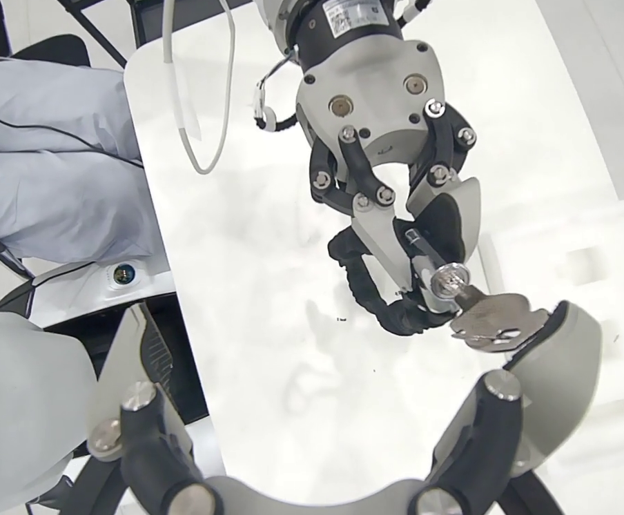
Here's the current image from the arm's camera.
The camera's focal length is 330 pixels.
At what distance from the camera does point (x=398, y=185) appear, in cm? 44.3
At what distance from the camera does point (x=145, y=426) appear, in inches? 2.9
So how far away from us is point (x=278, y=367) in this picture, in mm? 434
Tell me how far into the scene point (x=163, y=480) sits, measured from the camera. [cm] 6.3
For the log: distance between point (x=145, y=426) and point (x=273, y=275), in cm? 37.6
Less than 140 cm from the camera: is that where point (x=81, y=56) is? yes
